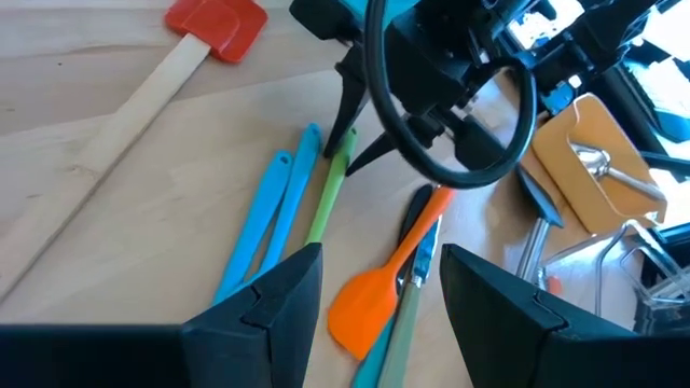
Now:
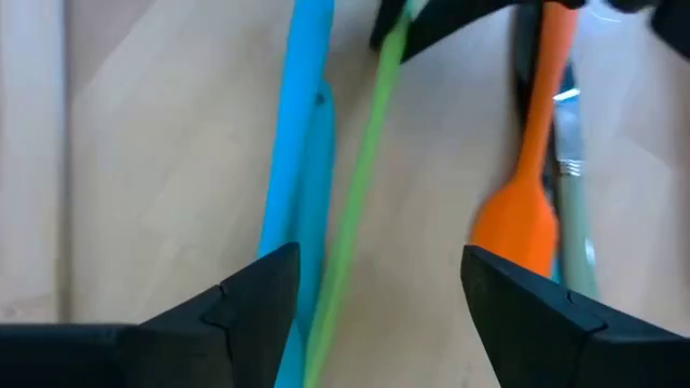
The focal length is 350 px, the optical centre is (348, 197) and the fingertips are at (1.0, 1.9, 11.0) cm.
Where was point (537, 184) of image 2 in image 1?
[394, 275]
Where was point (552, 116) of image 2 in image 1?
[417, 245]
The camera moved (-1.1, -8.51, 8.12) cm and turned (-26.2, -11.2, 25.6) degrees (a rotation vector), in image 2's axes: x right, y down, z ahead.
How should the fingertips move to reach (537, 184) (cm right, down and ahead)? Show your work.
In image 1: (394, 275)
Lens distortion: small
Without the rotation = (394, 275) rotated by (26.2, 11.2, -25.6) degrees = (461, 71)
Parallax in y = 71 - 184 = -113 px
Pixels from centre = 71 - 197 = -126 px
Depth = (focal length * move down - pixels from centre * move ahead) / parallax = (350 * (-8.51) - (-126) * 8.12) / (-113) = (-2978.5 - (-1023.12)) / (-113) = -1955.38 / (-113) = 17.3 cm
Right of the camera = (x - centre x) * depth / focal length = (537 - 348) * 17.3 / 350 = 9.3 cm
Down from the camera = (y - centre y) * depth / focal length = (184 - 197) * 17.3 / 350 = -0.6 cm
From the fingertips = (right, down, depth) - fingertips = (9.3, -0.6, 17.3) - (1.0, 1.9, 11.0) = (8.3, -2.5, 6.3) cm
Would the fingertips close on that exact spot? no
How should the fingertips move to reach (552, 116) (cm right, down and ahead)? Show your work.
In image 1: (417, 245)
Lens distortion: small
Without the rotation = (417, 245) rotated by (26.2, 11.2, -25.6) degrees = (476, 26)
Parallax in y = 26 - 116 = -90 px
Pixels from centre = 26 - 197 = -171 px
Depth = (focal length * move down - pixels from centre * move ahead) / parallax = (350 * (-8.51) - (-171) * 8.12) / (-90) = (-2978.5 - (-1388.52)) / (-90) = -1589.98 / (-90) = 17.7 cm
Right of the camera = (x - centre x) * depth / focal length = (552 - 348) * 17.7 / 350 = 10.3 cm
Down from the camera = (y - centre y) * depth / focal length = (116 - 197) * 17.7 / 350 = -4.1 cm
From the fingertips = (right, down, depth) - fingertips = (10.3, -4.1, 17.7) - (1.0, 1.9, 11.0) = (9.3, -6.0, 6.7) cm
Would the fingertips close on that exact spot? no
